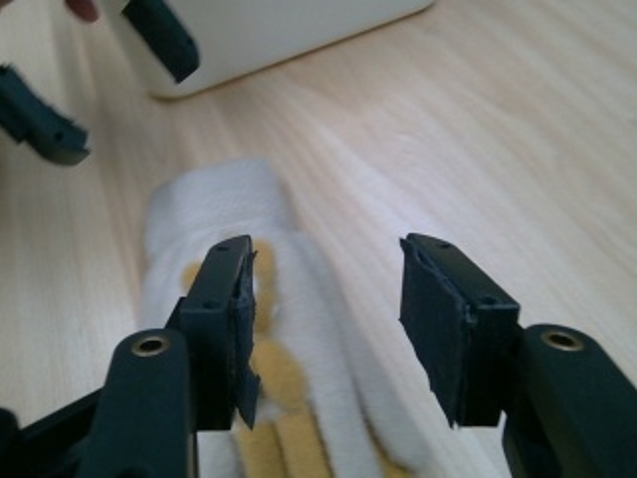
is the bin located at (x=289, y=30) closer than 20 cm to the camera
No.
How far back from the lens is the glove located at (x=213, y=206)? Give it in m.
The glove located at (x=213, y=206) sits about 0.210 m away.
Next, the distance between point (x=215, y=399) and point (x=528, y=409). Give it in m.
Estimated: 0.051 m.
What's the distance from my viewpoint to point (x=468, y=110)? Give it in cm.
That's 30.1 cm.
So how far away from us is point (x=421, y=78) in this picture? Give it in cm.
About 31.8 cm from the camera.
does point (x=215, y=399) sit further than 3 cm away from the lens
Yes.
